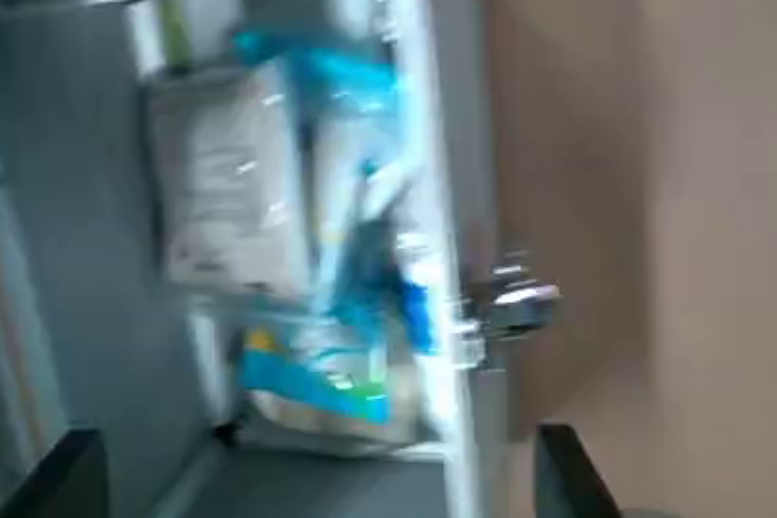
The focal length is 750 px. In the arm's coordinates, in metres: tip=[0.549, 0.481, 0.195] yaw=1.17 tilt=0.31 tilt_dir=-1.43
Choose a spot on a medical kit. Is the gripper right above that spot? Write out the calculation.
Medical kit: pixel (434, 289)
Where the gripper would land: (463, 184)
Gap right in the image ≈ 0.008 m (as if seen from straight overhead; perspective puts the point's pixel left of the landing spot)
Gap up in the image ≈ 0.001 m
Image right, in the arm's axes = (cos(yaw), sin(yaw)) = (cos(1.17), sin(1.17)) = (0.390, 0.921)
Image up, in the arm's axes = (-sin(yaw), cos(yaw)) = (-0.921, 0.390)
Move = gap right × image right + gap up × image up = 0.008 × (0.390, 0.921) + 0.001 × (-0.921, 0.390) = (0.002, 0.008) m
Goal = tip + move = (0.549, 0.481) + (0.002, 0.008) = (0.551, 0.489) m
Length of the move = √(0.002² + 0.008²) = 0.008 m
Lined up (within 0.02 m)? 0.008 < 0.02, so yes
